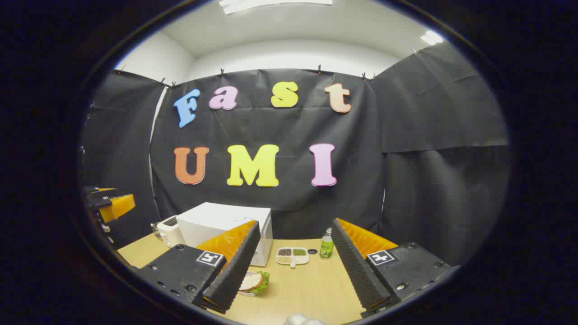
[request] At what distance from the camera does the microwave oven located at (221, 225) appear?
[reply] Depth: 49.9 centimeters.
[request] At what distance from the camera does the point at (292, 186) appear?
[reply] Depth: 93.3 centimeters.
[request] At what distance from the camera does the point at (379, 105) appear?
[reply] Depth: 85.9 centimeters.
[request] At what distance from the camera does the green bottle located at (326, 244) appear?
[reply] Depth: 55.8 centimeters.
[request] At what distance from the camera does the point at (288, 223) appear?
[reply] Depth: 92.6 centimeters.
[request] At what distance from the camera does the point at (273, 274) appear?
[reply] Depth: 45.5 centimeters.
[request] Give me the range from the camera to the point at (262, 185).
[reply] About 94.1 centimeters.
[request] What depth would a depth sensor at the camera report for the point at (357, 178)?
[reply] Around 90.9 centimeters.
